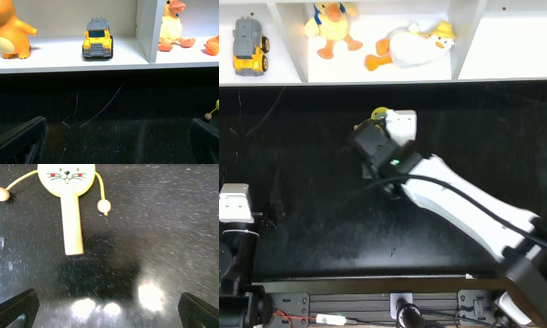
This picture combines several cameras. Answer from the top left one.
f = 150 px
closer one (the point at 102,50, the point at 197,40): the point at 102,50
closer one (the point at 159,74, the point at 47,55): the point at 47,55
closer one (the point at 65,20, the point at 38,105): the point at 38,105
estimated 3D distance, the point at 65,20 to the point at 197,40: 37.9 cm
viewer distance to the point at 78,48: 36.9 cm
